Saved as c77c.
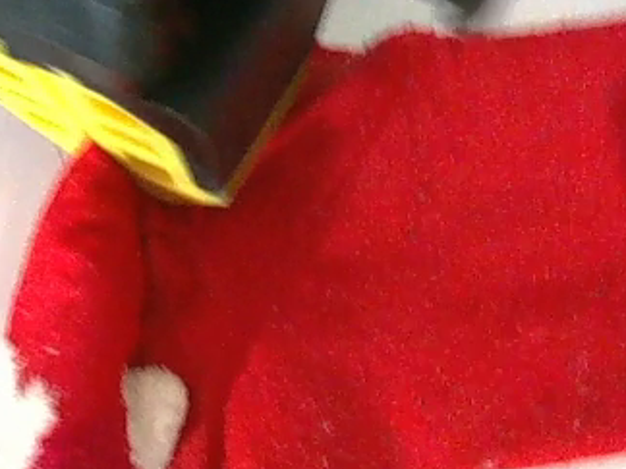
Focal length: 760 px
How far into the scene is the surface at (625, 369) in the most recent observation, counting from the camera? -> 0.144 meters
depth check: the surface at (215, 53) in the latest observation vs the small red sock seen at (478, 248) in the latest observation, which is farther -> the small red sock seen at (478, 248) in the latest observation
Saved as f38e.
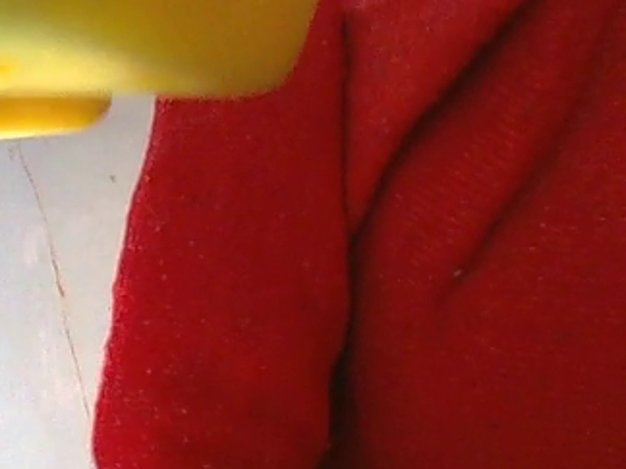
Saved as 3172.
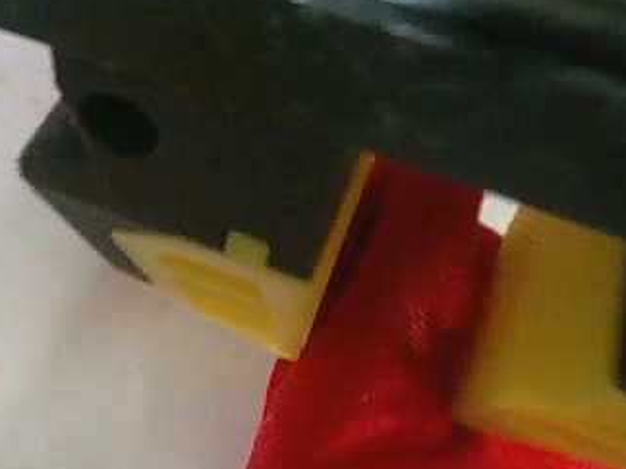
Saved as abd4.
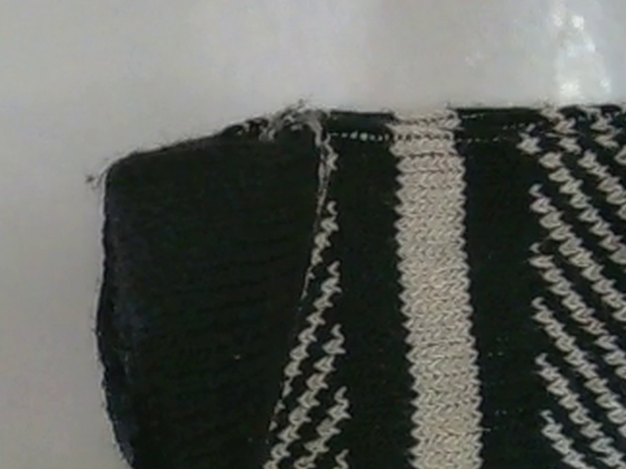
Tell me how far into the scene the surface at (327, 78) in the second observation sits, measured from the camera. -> 0.087 meters
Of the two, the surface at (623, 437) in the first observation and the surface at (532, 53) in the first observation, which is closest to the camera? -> the surface at (623, 437) in the first observation
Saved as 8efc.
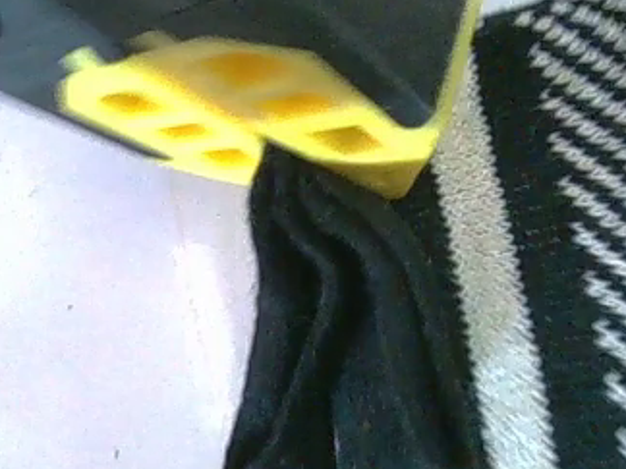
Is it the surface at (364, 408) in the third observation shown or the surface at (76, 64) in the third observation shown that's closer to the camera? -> the surface at (76, 64) in the third observation shown
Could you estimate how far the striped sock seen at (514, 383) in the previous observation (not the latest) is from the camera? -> 0.116 meters
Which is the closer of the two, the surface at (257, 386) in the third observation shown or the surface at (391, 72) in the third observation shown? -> the surface at (391, 72) in the third observation shown
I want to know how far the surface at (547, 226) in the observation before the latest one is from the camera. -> 0.119 meters
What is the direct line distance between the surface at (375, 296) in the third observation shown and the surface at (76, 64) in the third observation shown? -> 0.073 meters
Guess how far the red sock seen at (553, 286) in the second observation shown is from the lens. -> 0.079 meters
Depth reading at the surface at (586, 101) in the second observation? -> 0.080 meters
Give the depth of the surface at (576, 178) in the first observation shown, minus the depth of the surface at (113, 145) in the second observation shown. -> 0.028 meters
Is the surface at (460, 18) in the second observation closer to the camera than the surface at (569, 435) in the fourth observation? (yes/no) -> yes
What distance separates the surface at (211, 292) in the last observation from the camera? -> 0.154 meters
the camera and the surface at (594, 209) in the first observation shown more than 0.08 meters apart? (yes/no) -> yes
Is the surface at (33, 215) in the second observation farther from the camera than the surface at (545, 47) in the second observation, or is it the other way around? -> the surface at (33, 215) in the second observation
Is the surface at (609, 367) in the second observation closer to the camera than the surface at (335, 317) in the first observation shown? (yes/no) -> yes
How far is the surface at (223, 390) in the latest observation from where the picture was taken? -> 0.147 meters
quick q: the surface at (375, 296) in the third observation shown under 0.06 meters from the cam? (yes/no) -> no
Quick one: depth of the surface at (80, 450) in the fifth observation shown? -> 0.154 meters
